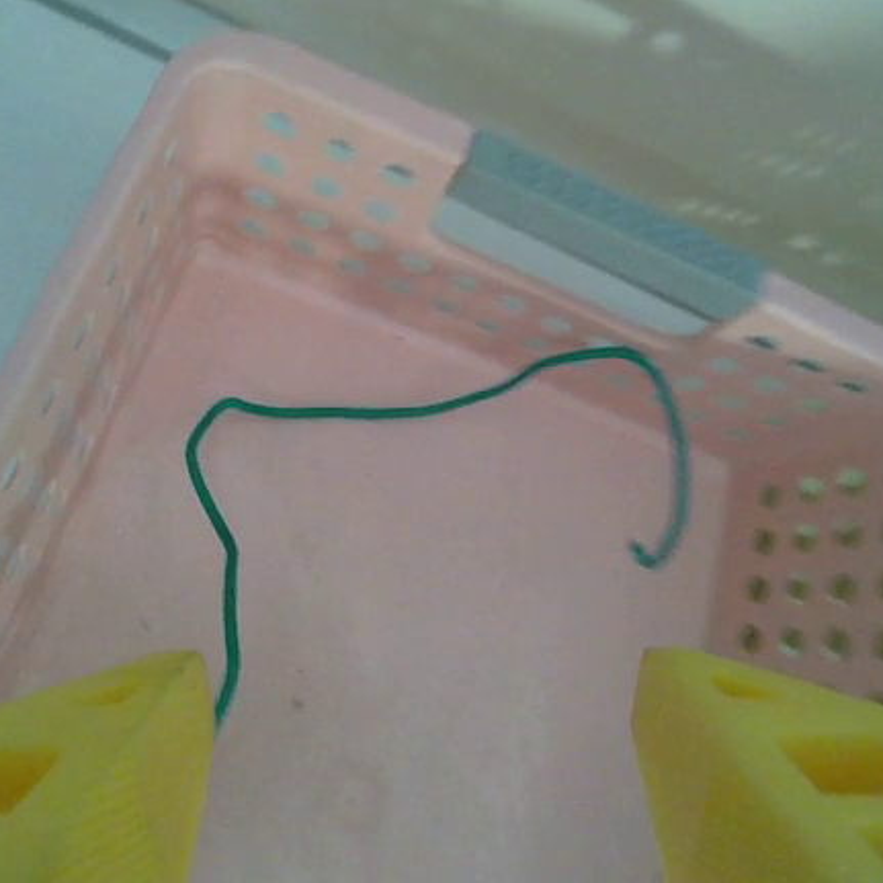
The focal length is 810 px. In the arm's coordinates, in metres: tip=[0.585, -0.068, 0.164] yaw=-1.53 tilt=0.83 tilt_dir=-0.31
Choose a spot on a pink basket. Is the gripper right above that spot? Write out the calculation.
Pink basket: at (453, 611)
Spot straight below the gripper: (252, 672)
Error right in the image ≈ 0.057 m
Error up in the image ≈ 0.016 m
Image right, in the arm's axes = (cos(yaw), sin(yaw)) = (cos(-1.53), sin(-1.53)) = (0.041, -0.999)
Image up, in the arm's axes = (-sin(yaw), cos(yaw)) = (0.999, 0.041)
Move = error right × image right + error up × image up = 0.057 × (0.041, -0.999) + 0.016 × (0.999, 0.041) = (0.018, -0.056) m
New position = tip + move = (0.585, -0.068) + (0.018, -0.056) = (0.603, -0.124) m
Distance to move = √(0.018² + (-0.056)²) = 0.059 m
Lined up (within 0.02 m)? 0.059 ≥ 0.02, so no
